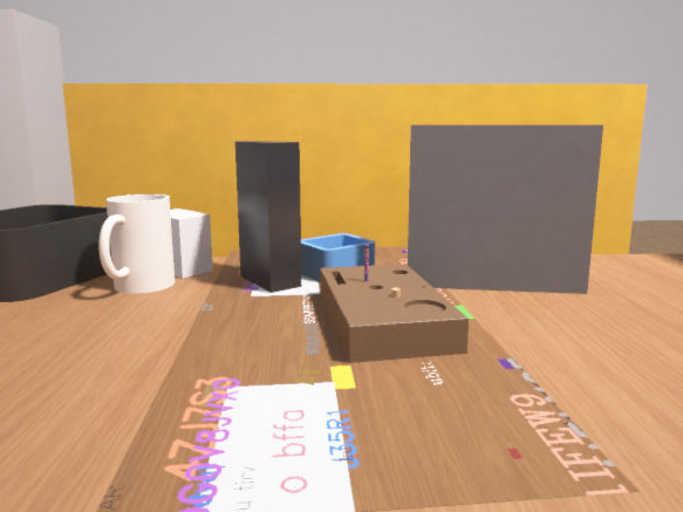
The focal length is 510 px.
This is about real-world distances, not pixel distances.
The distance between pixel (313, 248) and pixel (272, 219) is 81 mm.
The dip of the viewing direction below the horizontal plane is 14°.
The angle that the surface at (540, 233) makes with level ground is 90°.
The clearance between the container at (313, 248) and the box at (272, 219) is 26 mm.
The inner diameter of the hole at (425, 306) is 37 mm.
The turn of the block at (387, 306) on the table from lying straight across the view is 80°.
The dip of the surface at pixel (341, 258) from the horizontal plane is 90°.
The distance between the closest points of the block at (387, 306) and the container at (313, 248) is 39 mm.
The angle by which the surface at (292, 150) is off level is 90°.
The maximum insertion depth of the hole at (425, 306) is 4 mm.
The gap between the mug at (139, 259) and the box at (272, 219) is 80 mm.
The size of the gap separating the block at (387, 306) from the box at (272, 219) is 37 mm.
